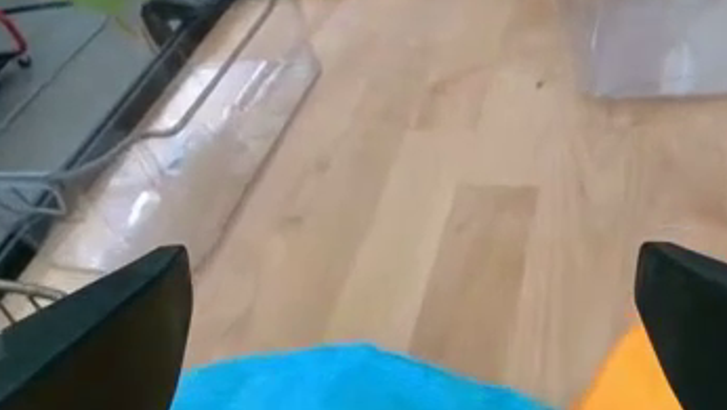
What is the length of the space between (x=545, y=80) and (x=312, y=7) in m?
0.273

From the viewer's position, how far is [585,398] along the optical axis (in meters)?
0.290

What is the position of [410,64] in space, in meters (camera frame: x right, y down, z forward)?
(0.036, -0.109, 0.522)

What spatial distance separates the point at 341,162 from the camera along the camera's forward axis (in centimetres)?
46.2

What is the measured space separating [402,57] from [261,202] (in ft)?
0.546

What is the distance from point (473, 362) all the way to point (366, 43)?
0.318 meters

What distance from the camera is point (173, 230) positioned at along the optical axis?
0.466 meters

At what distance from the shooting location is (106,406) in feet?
0.263

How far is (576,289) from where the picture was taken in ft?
1.109

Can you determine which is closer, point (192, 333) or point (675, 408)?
point (675, 408)

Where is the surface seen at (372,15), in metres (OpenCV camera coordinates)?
(0.008, -0.167, 0.591)

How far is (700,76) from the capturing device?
0.395m

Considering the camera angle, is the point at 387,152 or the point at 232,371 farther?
the point at 387,152

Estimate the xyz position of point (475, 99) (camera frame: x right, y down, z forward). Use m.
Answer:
(0.077, -0.072, 0.465)

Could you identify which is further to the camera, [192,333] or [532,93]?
[532,93]

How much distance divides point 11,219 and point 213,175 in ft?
0.448

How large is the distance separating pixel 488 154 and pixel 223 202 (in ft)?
0.599

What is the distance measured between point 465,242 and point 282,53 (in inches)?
8.79

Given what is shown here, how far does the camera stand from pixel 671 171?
37.1 centimetres

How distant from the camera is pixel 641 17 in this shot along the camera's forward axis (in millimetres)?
374

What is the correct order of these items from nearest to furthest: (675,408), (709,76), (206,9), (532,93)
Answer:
(675,408), (709,76), (532,93), (206,9)

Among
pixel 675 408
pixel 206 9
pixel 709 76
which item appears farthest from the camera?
pixel 206 9

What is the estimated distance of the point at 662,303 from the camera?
99 millimetres
